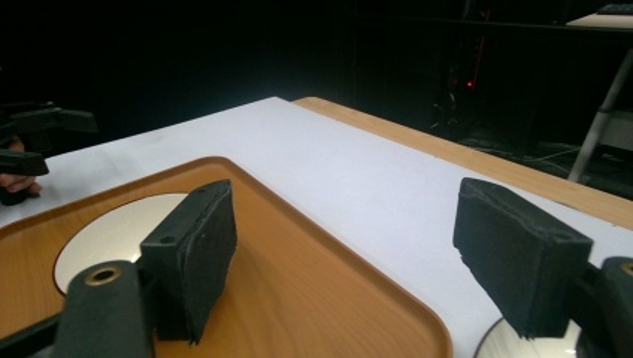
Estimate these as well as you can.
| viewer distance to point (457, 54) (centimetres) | 185 |
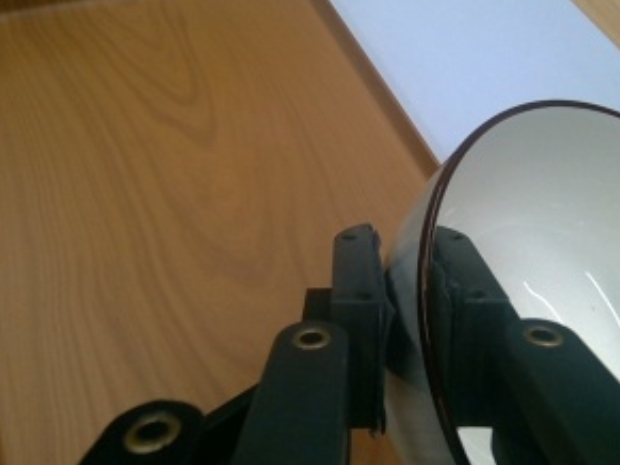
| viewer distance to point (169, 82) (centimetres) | 32 |
